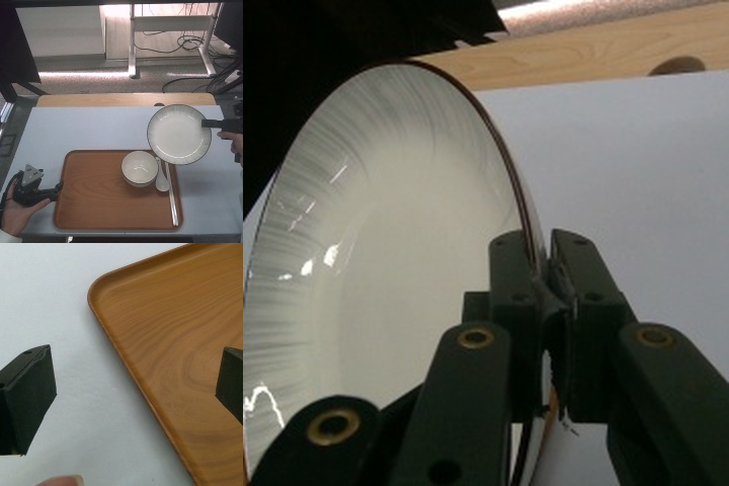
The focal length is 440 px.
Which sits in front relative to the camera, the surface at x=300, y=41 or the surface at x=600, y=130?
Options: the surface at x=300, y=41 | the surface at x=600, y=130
the surface at x=600, y=130
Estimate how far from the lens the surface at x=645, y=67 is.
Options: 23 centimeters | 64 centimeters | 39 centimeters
39 centimeters
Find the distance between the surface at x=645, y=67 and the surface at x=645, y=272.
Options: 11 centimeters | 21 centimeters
21 centimeters
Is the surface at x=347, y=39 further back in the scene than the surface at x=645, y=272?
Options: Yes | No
Yes
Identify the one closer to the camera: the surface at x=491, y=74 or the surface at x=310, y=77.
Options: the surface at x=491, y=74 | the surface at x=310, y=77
the surface at x=491, y=74
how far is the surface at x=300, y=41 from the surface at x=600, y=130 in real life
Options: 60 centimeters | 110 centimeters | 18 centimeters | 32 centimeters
110 centimeters
